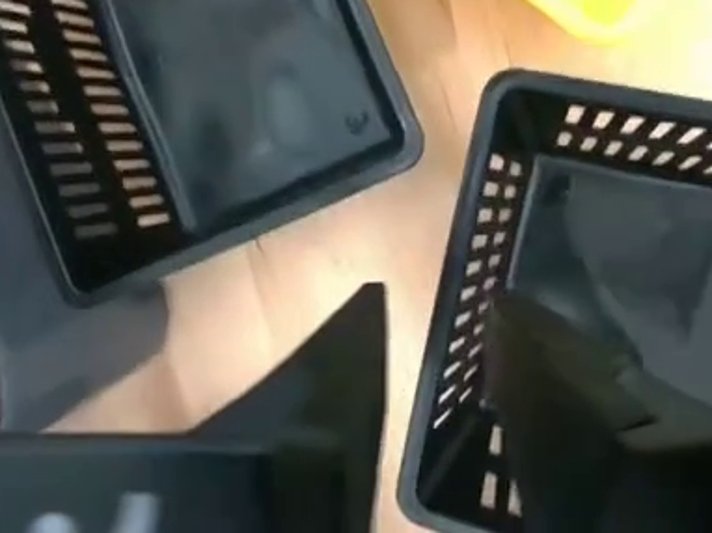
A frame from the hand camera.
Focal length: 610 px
Q1. By how much should the gripper move forward to bring its tips level with the black basket at pixel <688, 327>?
A1. Roughly 7.0 centimetres

